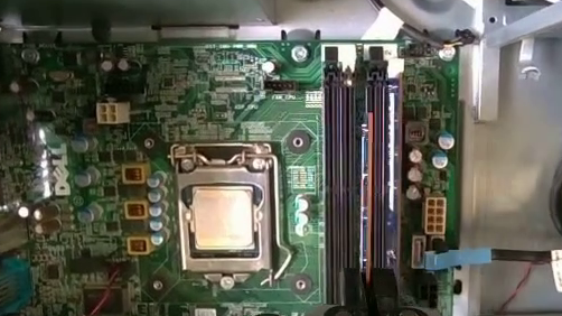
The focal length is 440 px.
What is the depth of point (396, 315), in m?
0.120
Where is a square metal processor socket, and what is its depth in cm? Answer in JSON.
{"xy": [222, 226], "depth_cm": 22.3}
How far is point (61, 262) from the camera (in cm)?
23.0
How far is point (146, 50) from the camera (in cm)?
21.6
